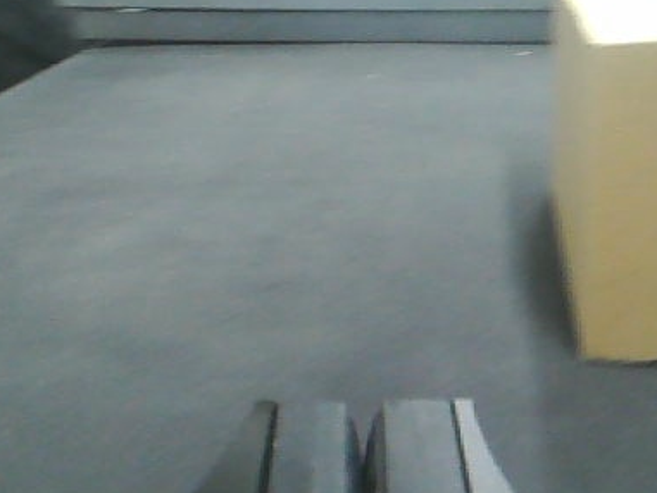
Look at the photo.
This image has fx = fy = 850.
Depth-wise, of the surface at (318, 76) and the surface at (99, 156), the nearer is the surface at (99, 156).
The surface at (552, 226) sits 0.535 m from the camera.
In camera coordinates, the surface at (469, 121) has a depth of 0.751 m.
Measured from the camera, the surface at (406, 328) is 0.432 m away.
The distance from the camera to the surface at (180, 159) is 0.681 m.
The camera depth at the surface at (76, 47) is 1.093 m.
The estimated distance from the surface at (406, 328) to the surface at (318, 76) is 0.534 m.
